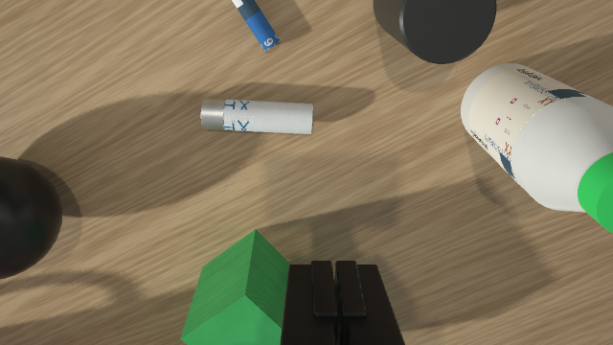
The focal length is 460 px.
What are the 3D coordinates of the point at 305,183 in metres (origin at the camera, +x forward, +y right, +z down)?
(0.305, -0.001, 0.007)

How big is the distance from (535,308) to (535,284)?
23 mm

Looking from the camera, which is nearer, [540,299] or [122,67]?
[122,67]

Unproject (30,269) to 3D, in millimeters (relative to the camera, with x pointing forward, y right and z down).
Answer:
(330, -198, 70)

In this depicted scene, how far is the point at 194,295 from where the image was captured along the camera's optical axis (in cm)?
30.2

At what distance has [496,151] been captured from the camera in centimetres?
23.6

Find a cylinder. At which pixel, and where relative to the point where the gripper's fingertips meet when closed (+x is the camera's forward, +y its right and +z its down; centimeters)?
(438,26), offset (7.9, 4.9, -9.1)

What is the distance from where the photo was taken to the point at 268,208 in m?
0.312

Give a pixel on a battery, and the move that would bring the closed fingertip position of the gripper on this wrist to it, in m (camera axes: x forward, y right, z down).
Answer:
(257, 116), offset (0.154, -0.035, -0.063)

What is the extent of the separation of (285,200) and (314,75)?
8.7 centimetres

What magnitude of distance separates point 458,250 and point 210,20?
227 millimetres

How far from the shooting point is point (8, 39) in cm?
26.3

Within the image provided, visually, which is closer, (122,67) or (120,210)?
(122,67)

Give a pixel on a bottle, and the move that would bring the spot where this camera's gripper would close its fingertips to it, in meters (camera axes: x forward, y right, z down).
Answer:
(545, 138), offset (0.085, 0.096, -0.045)

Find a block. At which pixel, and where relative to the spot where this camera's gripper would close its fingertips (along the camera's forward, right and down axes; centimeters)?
[239, 296], offset (14.6, -4.4, 4.0)

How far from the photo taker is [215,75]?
27.4cm

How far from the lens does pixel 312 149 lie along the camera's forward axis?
0.967 ft

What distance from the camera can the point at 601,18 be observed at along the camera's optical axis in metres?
0.264

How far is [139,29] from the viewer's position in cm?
26.2

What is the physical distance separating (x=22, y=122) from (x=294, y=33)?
0.176m

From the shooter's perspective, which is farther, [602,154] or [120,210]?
[120,210]
